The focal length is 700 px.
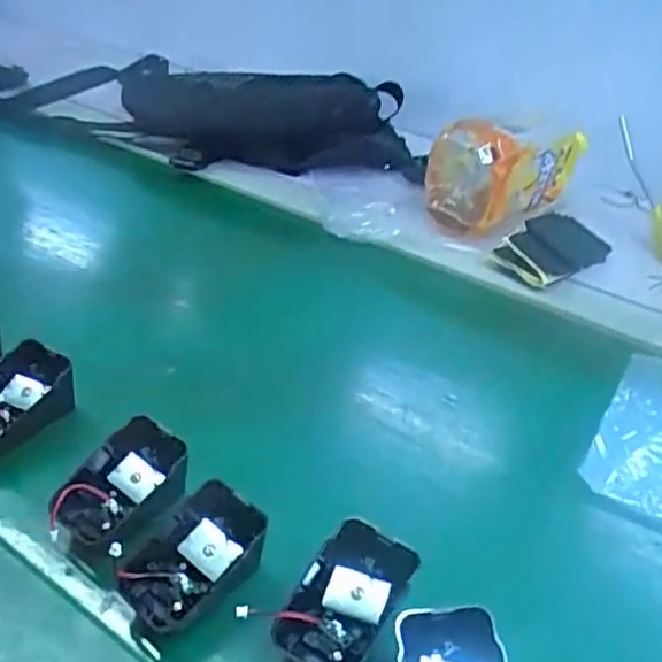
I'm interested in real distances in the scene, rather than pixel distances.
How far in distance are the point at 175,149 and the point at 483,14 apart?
45.3 cm

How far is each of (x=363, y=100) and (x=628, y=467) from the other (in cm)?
52.1

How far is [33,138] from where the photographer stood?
2.812 feet

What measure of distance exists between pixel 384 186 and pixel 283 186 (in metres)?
0.109

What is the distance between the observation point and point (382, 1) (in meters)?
0.719

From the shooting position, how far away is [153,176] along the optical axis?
79.7 centimetres

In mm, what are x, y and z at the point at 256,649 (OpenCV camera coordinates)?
(-35, 149, 324)

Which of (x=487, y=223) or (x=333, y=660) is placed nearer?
(x=333, y=660)

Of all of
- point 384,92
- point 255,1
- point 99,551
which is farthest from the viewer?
point 384,92

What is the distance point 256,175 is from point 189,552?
0.477 m

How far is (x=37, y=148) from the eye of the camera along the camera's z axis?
0.873 m

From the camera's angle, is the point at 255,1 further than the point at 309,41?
No

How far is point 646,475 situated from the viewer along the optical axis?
16.52 inches

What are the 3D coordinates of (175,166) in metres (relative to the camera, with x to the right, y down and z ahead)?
(-0.167, -0.176, 0.744)

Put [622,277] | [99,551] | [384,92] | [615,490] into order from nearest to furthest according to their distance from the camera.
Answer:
[99,551] < [615,490] < [622,277] < [384,92]

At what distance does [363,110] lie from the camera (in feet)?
2.632

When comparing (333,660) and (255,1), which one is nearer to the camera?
(333,660)

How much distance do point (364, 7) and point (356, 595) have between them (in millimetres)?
590

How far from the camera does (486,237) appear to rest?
0.630 metres

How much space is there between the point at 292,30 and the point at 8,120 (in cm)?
45.4

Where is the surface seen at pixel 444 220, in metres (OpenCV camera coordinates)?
(0.106, -0.104, 0.652)

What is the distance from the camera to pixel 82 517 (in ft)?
1.197

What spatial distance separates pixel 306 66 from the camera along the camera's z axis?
2.315 feet
